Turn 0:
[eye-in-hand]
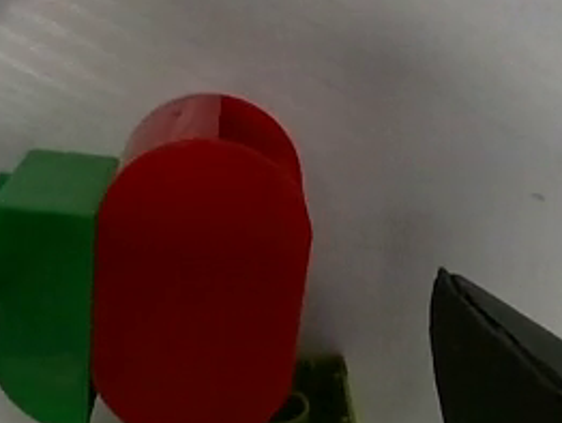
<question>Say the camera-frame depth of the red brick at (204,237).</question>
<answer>14.9 cm.</answer>
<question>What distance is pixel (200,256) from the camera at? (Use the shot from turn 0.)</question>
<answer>15.1 cm.</answer>
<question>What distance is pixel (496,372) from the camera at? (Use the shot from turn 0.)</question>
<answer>11.2 cm.</answer>
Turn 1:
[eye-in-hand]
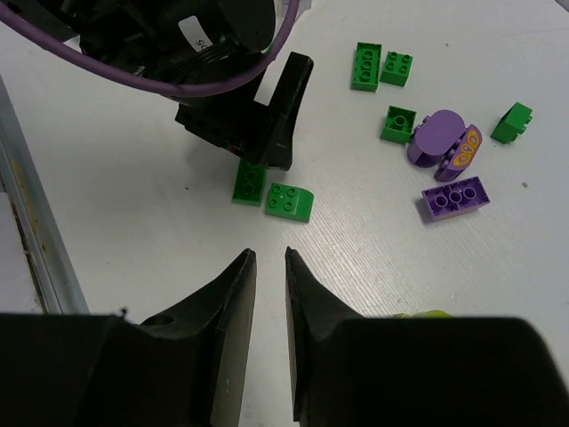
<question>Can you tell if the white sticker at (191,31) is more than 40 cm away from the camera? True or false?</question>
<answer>False.</answer>
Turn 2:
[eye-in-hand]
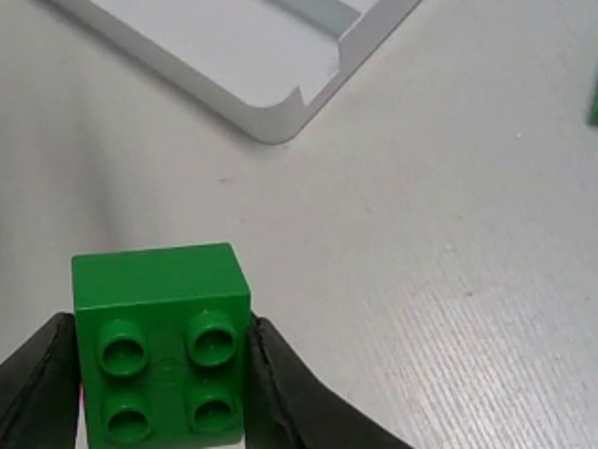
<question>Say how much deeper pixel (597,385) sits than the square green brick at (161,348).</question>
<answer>20.9 cm.</answer>
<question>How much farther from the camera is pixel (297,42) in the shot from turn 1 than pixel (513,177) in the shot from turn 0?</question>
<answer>27.9 cm.</answer>
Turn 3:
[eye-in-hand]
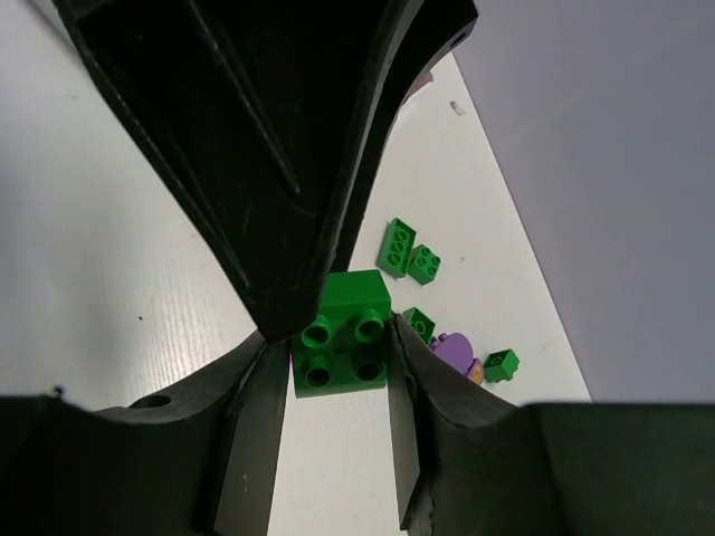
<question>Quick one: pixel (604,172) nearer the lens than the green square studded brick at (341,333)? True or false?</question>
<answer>False.</answer>
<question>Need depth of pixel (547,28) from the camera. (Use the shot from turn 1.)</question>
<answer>45.2 cm.</answer>
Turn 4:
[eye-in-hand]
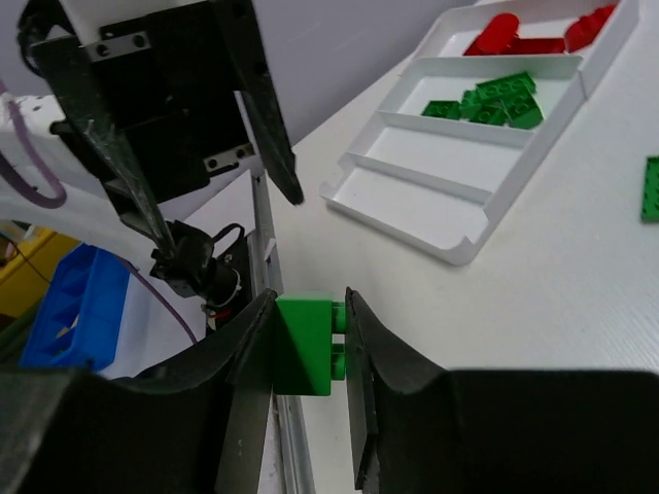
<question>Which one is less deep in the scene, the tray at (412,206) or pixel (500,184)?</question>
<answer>Pixel (500,184).</answer>
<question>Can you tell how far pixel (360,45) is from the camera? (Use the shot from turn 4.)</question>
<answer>71.6 cm.</answer>
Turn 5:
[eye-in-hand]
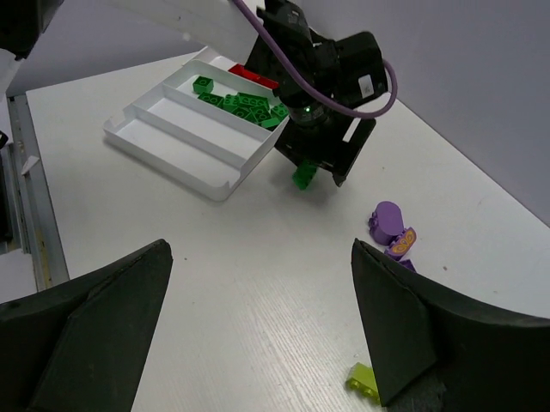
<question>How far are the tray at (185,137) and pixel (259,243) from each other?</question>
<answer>25.4 cm.</answer>
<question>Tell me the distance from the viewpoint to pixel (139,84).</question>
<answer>71.7 cm.</answer>
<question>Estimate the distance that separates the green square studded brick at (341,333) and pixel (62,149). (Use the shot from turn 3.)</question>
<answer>31.1 cm.</answer>
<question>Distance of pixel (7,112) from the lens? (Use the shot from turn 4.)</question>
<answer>35.1 cm.</answer>
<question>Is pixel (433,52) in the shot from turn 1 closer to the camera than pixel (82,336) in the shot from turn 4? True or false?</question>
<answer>True.</answer>
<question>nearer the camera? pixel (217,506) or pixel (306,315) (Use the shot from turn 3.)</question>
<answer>Pixel (217,506).</answer>
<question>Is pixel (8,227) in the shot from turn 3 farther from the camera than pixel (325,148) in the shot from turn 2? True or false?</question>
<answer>False.</answer>
